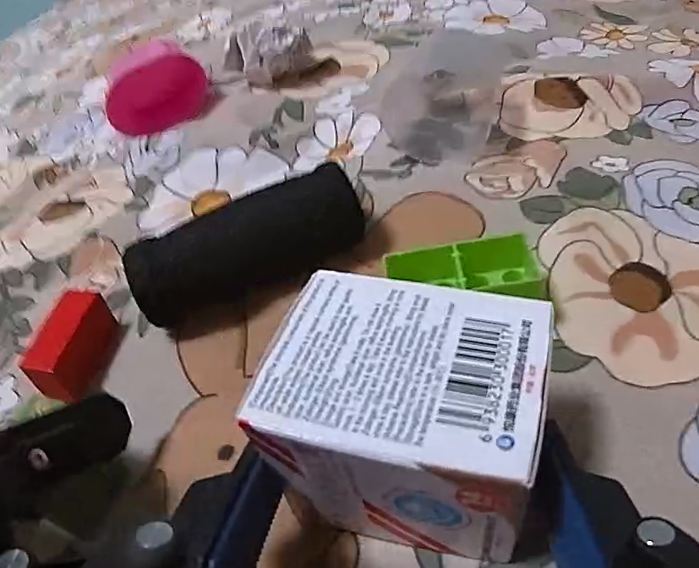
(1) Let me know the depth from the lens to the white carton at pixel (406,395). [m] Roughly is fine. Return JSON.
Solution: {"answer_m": 0.09}
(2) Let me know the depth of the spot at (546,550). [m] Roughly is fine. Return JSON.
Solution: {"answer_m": 0.10}
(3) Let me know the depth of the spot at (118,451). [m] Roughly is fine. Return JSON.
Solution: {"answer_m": 0.13}
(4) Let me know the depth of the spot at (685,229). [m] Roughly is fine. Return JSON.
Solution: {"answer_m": 0.16}
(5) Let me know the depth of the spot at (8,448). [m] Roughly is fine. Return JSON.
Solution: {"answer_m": 0.09}
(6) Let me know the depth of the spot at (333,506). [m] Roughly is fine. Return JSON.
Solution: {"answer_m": 0.10}
